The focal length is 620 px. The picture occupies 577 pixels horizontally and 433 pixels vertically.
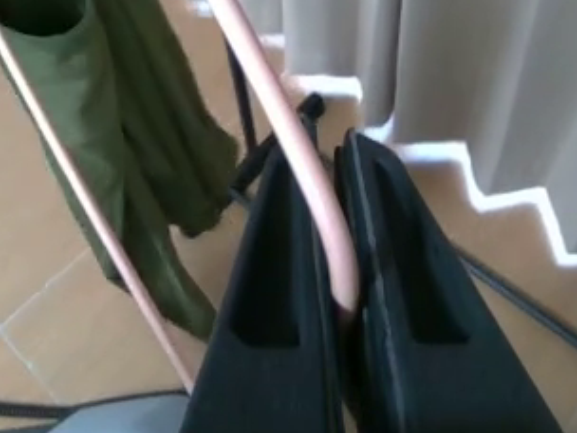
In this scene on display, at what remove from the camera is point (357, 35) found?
1.008 meters

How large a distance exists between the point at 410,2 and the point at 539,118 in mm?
250

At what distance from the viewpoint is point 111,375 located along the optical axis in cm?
102.4

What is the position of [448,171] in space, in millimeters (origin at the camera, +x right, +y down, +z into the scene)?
(289, -81, 1113)

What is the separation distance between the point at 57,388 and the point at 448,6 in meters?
0.845

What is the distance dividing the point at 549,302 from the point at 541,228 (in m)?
0.129

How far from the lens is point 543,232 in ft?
3.420

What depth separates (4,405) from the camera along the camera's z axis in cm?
101.2

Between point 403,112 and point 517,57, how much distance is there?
0.288 metres

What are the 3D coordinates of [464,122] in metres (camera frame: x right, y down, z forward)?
(0.301, -0.162, 1.050)

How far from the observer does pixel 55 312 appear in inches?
42.68

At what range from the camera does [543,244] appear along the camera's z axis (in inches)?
40.71

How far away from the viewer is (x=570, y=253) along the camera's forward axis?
40.26 inches

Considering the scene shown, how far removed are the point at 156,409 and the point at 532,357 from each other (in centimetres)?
57.0

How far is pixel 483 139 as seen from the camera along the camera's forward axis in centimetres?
104.5

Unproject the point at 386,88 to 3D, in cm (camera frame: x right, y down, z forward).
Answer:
(17.6, -23.1, 109.9)

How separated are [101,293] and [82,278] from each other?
1.88 inches

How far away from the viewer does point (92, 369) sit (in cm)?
103.2
